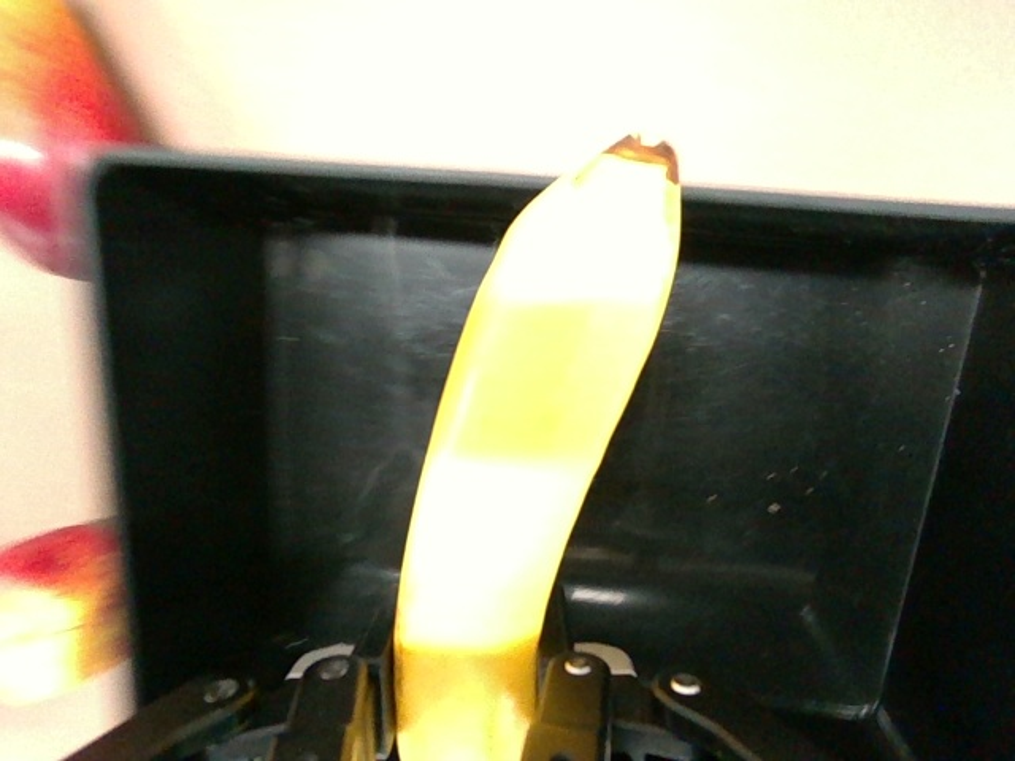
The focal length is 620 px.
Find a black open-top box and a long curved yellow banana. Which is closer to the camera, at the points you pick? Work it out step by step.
Black open-top box: at (815, 436), depth ≈ 27.0 cm
Long curved yellow banana: at (562, 325), depth ≈ 10.5 cm
Comparison: 10.5 < 27.0
Closer to the camera: long curved yellow banana
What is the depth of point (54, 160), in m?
0.219
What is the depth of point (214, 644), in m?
0.251
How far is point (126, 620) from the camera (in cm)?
20.5
